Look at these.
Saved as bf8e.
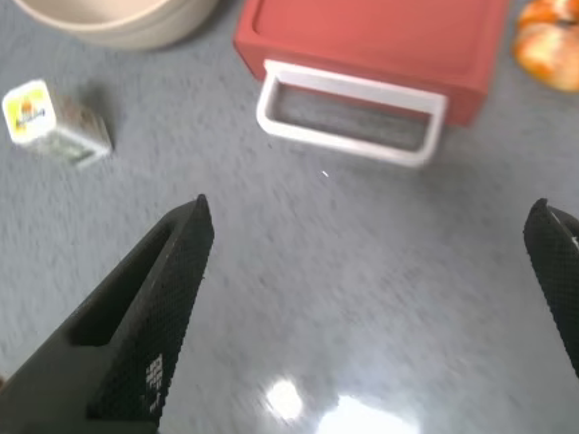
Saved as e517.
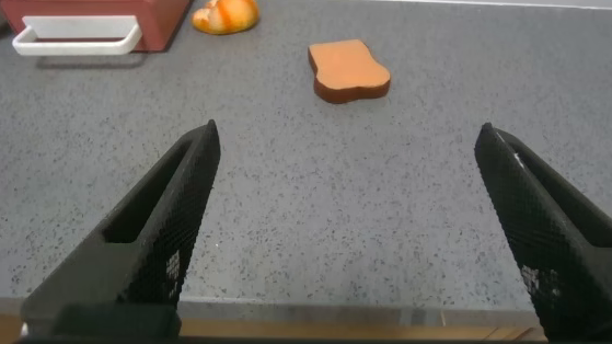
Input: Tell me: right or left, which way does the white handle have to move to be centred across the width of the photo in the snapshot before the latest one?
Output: left
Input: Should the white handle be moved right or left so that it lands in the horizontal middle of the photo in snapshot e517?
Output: right
